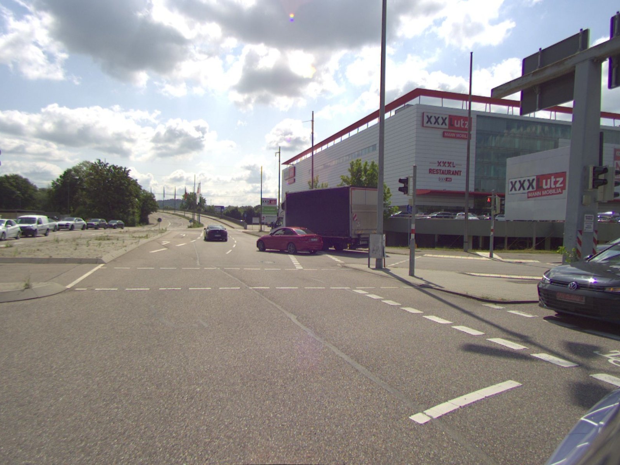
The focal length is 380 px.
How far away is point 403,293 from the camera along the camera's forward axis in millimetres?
9342

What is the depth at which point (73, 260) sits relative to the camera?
1264 cm

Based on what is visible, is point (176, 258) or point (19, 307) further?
point (176, 258)

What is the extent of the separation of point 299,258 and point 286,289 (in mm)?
8499

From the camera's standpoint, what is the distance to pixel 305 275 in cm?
1206

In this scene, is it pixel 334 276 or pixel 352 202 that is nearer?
pixel 334 276

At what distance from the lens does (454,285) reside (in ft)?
34.4

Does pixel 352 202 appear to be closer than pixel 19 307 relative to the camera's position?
No

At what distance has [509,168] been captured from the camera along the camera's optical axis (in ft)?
91.8

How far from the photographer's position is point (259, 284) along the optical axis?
9.90 meters

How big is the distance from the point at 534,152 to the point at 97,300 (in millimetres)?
27173

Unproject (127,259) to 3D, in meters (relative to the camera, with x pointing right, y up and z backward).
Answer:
(-7.29, -1.03, -14.92)

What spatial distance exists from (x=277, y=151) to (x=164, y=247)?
3136 cm

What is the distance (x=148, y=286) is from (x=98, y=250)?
31.7 ft

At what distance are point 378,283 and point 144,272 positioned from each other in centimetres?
693

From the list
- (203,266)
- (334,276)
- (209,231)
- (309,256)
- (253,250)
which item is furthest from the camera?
(209,231)

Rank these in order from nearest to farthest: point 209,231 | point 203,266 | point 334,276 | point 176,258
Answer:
point 334,276 < point 203,266 < point 176,258 < point 209,231

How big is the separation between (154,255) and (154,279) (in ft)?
24.6

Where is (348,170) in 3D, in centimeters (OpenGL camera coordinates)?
(369, 573, -3712)

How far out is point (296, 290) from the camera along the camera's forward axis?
911 cm

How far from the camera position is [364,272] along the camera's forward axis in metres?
13.3

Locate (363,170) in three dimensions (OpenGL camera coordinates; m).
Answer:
(5.04, 5.72, -37.10)

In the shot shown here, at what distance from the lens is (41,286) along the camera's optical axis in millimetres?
7470
